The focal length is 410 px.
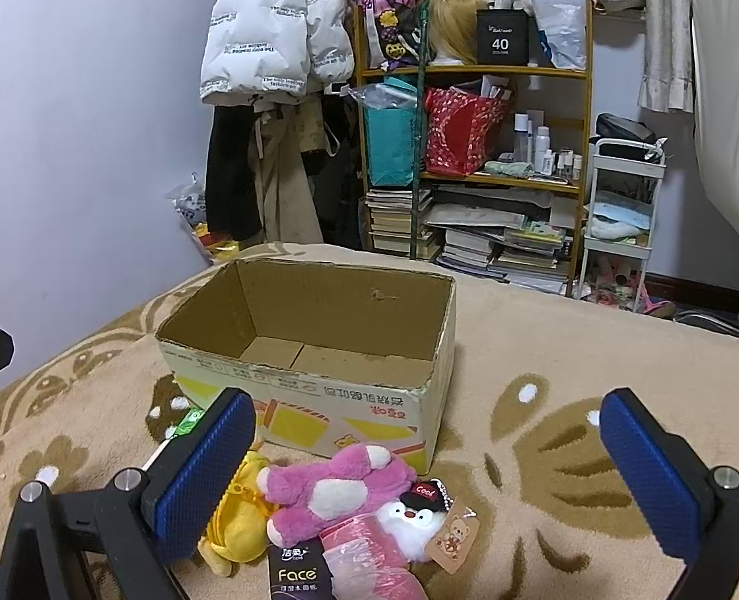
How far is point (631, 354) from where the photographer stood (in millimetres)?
404

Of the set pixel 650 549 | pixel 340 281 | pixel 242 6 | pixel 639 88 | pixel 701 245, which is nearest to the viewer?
pixel 650 549

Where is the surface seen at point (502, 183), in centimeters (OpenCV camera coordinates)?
(37.2, -32.8, 107.2)

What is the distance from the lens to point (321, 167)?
52.55 inches

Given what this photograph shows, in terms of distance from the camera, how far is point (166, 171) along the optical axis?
1253 millimetres

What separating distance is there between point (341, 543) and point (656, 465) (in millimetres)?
237

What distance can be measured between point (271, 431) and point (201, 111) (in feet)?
4.386

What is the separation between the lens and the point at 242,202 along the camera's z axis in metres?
1.250

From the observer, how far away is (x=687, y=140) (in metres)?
0.904

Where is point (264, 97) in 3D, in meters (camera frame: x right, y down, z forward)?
(-0.317, -0.566, 1.036)

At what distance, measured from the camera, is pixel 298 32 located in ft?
2.943

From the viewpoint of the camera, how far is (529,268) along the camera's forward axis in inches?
46.25

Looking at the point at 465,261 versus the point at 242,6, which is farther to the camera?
the point at 465,261

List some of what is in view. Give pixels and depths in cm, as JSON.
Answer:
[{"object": "pink plush", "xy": [335, 485], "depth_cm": 26.6}, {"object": "blanket", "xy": [596, 528], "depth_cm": 24.1}, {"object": "empty cardboard box", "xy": [324, 356], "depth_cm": 45.1}, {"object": "black tissue pack", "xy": [301, 585], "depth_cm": 22.6}, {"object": "yellow toy", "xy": [238, 515], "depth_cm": 24.2}, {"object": "small penguin toy", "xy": [406, 519], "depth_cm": 25.6}]

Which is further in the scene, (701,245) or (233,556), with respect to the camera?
(701,245)

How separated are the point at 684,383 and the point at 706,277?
1.097 m

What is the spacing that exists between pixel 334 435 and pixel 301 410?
0.112 feet

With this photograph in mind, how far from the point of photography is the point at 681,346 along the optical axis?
39.6cm
